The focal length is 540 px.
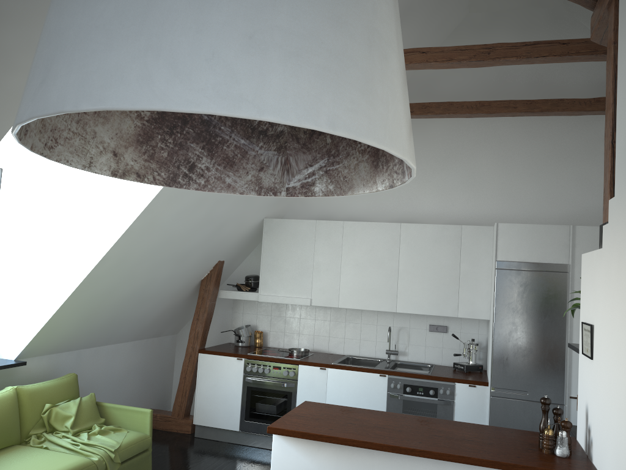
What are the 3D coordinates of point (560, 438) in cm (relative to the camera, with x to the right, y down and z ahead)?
(128, 105, 280)

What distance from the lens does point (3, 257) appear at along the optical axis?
437 cm

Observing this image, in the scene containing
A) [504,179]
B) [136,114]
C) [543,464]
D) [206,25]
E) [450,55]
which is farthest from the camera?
[504,179]

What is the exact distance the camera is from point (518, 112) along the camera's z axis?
17.5 feet

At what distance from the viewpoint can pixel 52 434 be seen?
13.3 ft

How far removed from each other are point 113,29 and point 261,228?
5453 mm

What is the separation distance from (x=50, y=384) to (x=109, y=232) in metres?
1.29

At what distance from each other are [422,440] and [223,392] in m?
3.10

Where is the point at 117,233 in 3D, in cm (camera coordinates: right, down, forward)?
(-148, -1, 411)

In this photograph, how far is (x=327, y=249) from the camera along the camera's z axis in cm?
572

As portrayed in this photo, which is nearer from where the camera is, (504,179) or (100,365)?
(100,365)

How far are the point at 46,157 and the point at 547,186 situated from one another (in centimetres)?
544

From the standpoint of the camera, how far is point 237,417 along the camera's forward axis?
218 inches

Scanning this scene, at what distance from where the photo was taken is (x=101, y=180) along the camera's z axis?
4196 millimetres

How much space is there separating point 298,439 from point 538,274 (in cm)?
287

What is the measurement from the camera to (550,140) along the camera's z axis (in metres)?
5.63

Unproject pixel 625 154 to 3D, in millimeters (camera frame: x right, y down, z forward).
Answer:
(1373, -353, 2380)

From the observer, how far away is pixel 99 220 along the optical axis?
13.7ft

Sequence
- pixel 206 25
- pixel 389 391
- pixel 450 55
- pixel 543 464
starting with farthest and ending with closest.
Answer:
1. pixel 389 391
2. pixel 450 55
3. pixel 543 464
4. pixel 206 25

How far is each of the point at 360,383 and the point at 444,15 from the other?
12.4 ft

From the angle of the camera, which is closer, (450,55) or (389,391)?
(450,55)

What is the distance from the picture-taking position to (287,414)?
3.31m
